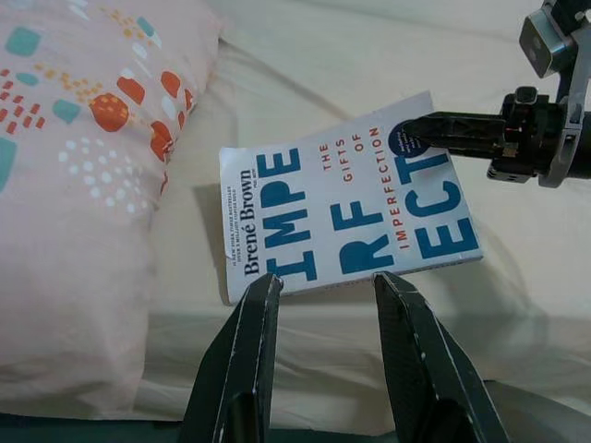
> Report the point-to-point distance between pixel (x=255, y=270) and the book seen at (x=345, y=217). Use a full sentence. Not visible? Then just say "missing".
The straight-line distance between pixel (x=255, y=270) and the book seen at (x=345, y=217) is 3.4 inches.
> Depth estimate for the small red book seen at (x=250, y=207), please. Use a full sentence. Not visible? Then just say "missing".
missing
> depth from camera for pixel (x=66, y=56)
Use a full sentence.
From the lens, pixel (x=66, y=56) is about 11.4 inches away.
